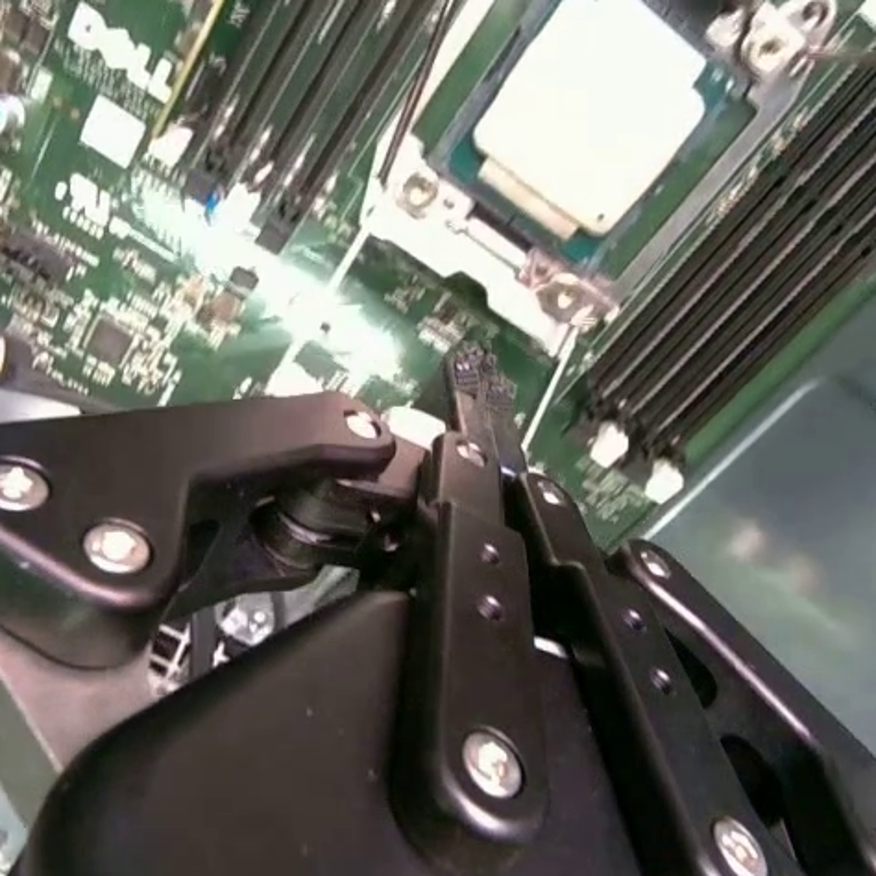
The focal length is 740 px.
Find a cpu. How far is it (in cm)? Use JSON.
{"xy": [596, 111], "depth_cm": 16.8}
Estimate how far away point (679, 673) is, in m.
0.091
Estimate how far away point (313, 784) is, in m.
0.062
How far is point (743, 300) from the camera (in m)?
0.194
